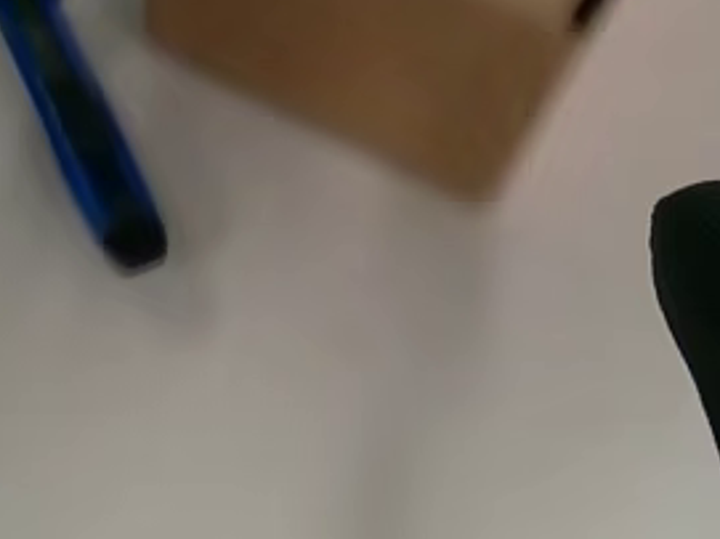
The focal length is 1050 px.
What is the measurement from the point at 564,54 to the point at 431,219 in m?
0.05

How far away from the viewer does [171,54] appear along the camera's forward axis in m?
0.24

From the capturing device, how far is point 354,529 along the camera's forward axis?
189 millimetres

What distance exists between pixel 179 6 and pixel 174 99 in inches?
0.83

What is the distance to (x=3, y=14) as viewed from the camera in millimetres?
232

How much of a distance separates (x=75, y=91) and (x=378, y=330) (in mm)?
83

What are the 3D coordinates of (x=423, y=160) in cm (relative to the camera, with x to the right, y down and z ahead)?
(1.3, -2.4, 23.0)

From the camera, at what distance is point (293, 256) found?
0.709 ft

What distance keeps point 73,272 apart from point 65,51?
0.177 ft

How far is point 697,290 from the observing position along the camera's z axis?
0.10m

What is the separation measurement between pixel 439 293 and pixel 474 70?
0.05m

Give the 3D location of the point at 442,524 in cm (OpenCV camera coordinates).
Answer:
(1.4, 4.4, 19.1)

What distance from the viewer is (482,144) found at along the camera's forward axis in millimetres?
220

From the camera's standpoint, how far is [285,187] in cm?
22.5

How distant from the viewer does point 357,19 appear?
0.21m

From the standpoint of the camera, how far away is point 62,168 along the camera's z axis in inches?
8.44

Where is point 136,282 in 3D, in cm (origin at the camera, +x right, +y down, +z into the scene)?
(-4.5, 0.3, 20.8)
